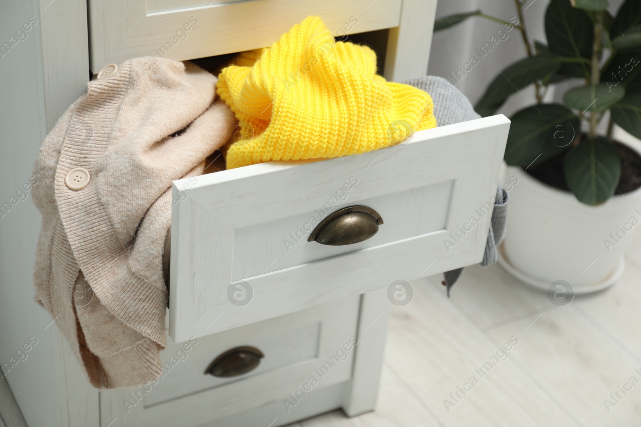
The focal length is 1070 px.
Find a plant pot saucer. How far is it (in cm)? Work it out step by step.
Pixel: (547, 284)
Edge pixels: (499, 263), (616, 281)
Apparent size = sqrt((616 - 499)**2 + (281 - 263)**2) = 118 px
True size ~ 20.1 cm
Depth = focal length * true size / apparent size = 1070 * 20.1 / 118 = 182.3 cm
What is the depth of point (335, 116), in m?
1.008
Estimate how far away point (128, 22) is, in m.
1.075
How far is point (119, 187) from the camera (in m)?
1.013
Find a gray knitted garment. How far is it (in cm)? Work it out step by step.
Pixel: (458, 114)
Edge pixels: (441, 77), (493, 262)
Apparent size = sqrt((493 - 441)**2 + (262 - 77)**2) = 192 px
True size ~ 21.4 cm
Depth = focal length * true size / apparent size = 1070 * 21.4 / 192 = 119.3 cm
